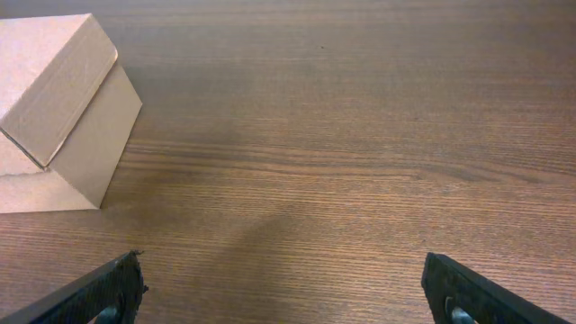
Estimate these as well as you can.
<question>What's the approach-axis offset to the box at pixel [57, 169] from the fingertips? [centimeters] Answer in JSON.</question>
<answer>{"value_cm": 10.9}</answer>
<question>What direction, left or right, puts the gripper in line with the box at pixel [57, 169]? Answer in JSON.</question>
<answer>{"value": "left"}</answer>
